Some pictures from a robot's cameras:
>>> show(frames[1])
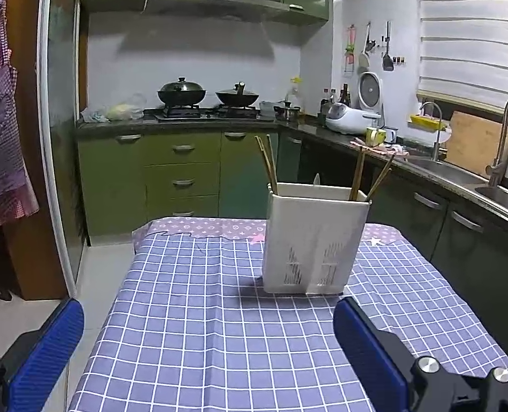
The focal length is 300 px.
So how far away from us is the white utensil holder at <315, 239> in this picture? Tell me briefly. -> Estimated at 1.4 feet.
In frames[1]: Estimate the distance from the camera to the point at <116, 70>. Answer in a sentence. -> That's 6.3 feet.
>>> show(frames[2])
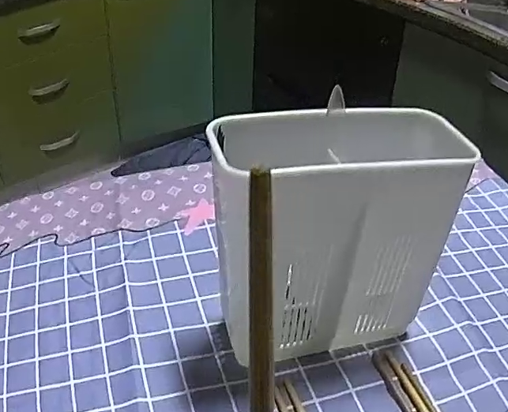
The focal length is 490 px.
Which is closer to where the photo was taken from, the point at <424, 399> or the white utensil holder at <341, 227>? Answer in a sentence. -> It looks like the white utensil holder at <341, 227> is nearer.
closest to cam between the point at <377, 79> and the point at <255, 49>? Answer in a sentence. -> That would be the point at <377, 79>.
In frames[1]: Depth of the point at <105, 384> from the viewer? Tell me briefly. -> Depth: 0.9 feet.
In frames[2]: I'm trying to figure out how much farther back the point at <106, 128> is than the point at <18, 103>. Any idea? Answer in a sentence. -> I'd say 0.9 feet.
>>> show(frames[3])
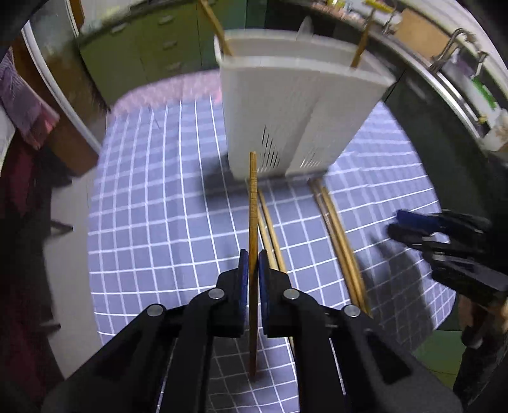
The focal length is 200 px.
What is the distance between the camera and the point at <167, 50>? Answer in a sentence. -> Its depth is about 3.3 feet.
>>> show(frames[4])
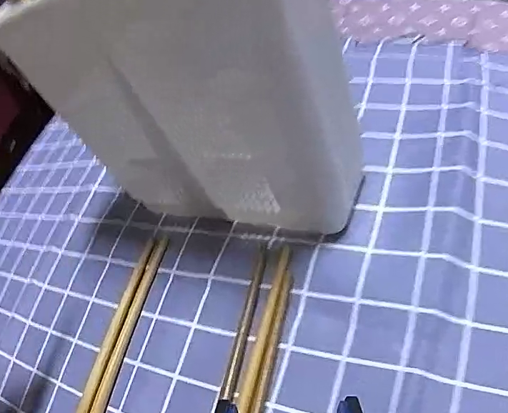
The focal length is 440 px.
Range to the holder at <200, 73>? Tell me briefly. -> Roughly 0.5 feet from the viewpoint.
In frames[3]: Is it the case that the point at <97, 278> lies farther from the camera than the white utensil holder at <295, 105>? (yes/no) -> yes
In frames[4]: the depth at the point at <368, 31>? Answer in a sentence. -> It's 1.1 feet away.
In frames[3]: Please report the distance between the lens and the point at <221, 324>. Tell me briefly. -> Looks like 0.2 feet.
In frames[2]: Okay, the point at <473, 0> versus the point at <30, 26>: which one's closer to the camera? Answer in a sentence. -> The point at <473, 0> is nearer.
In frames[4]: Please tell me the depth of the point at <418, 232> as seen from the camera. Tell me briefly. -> 0.7 feet.
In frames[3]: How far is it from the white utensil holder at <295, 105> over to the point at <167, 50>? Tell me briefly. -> Close to 5.2 feet.
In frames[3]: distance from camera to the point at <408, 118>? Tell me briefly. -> Looks like 1.7 feet.
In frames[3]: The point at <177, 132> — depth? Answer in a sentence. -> The point at <177, 132> sits about 0.9 feet away.
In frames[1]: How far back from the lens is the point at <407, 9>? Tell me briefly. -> Looks like 4.7 feet.
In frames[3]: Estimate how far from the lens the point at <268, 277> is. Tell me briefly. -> Depth: 0.3 feet.
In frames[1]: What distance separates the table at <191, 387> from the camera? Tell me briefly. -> Close to 0.9 feet.
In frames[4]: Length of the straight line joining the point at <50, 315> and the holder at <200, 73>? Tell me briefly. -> 0.6 feet or so.
